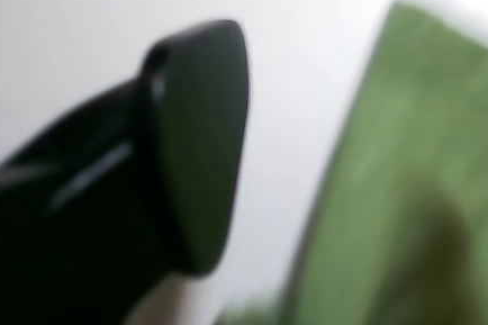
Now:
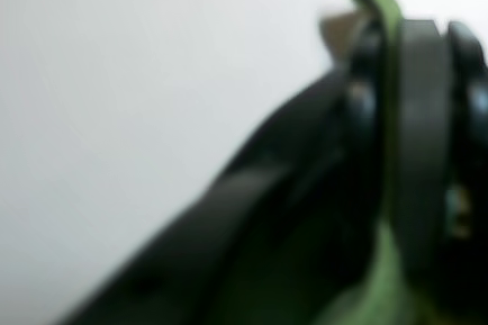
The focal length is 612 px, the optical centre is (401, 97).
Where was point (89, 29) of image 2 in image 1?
[191, 5]
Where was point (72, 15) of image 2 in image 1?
out of view
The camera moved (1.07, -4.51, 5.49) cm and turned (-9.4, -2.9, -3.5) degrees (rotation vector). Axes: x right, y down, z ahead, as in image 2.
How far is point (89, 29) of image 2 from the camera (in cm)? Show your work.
Match in image 1: (191, 5)
Lens distortion: small
Corrected for the turn = (191, 5) rotated by (9.4, 2.9, 3.5) degrees = (227, -111)
Shift in y = -111 - 29 = -140 px
Pixels from centre = -111 - 97 = -208 px
Depth = (focal length * move down - pixels from centre * move ahead) / shift = (612 * (-4.51) - (-208) * 5.49) / (-140) = (-2760.12 - (-1141.92)) / (-140) = -1618.2 / (-140) = 11.6 cm
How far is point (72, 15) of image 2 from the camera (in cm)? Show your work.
Match in image 1: out of view, so can't triangulate
Depth by eye: about 11.6 cm
